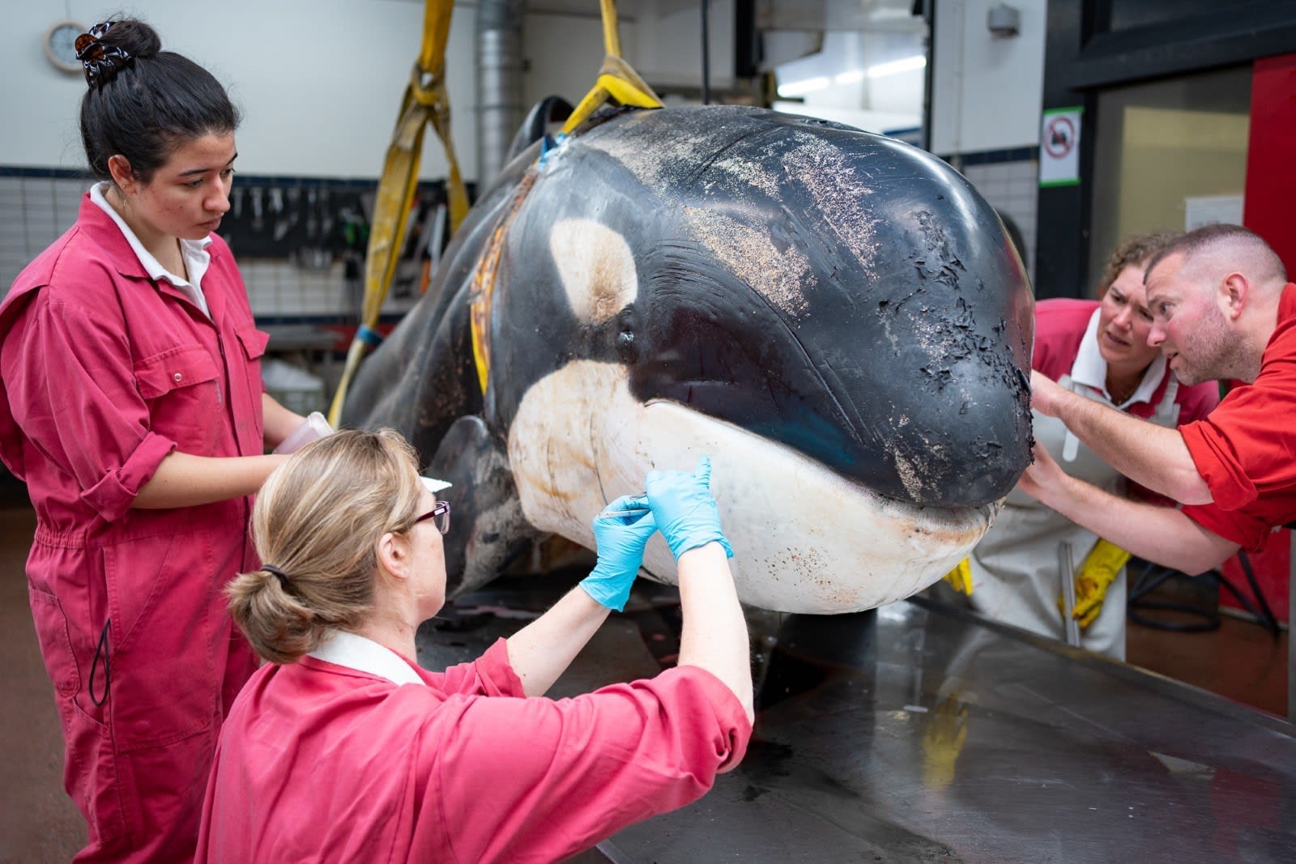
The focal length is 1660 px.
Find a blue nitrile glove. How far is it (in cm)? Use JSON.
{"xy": [619, 551], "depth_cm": 269.6}
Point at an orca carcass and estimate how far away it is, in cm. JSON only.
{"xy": [721, 350], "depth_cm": 272.2}
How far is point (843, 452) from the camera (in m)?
2.637
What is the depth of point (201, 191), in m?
3.104
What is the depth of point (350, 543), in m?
2.452
